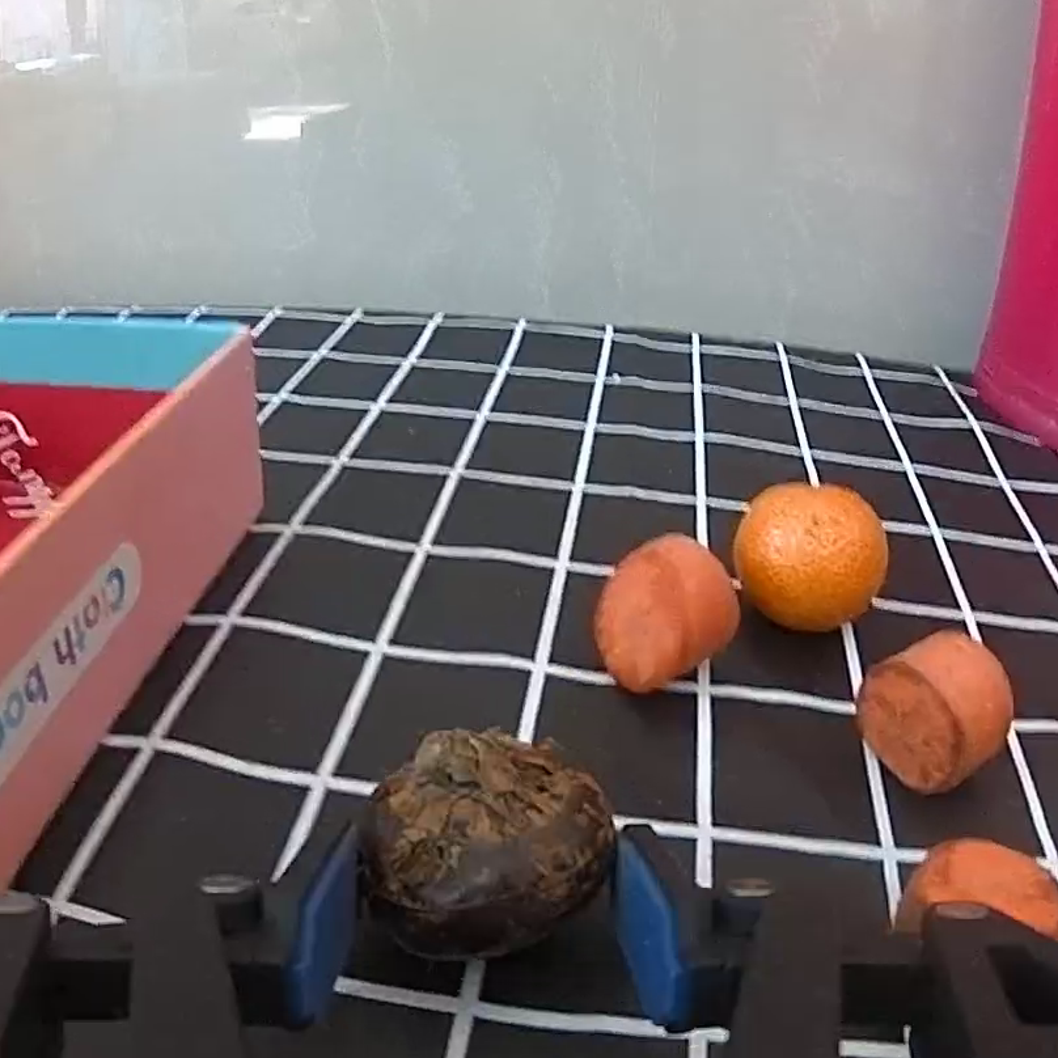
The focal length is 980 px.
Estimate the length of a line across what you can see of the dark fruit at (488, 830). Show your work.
Physical span ~ 3.2 cm
Edge pixels: (488, 732), (488, 956)
Span in pixels = 956 - 732 = 224 px
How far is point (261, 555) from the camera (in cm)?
26.8
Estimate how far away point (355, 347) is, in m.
0.41
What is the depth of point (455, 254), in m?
0.47
